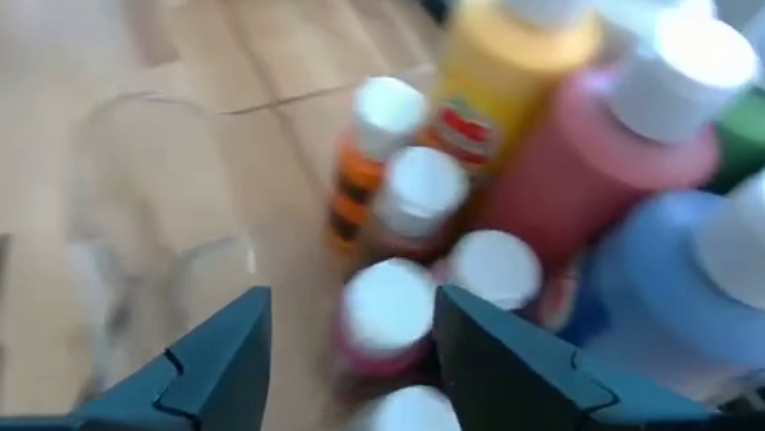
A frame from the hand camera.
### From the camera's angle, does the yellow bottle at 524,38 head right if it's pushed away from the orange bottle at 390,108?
yes

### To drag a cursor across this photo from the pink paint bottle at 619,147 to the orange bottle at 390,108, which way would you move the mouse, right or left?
left

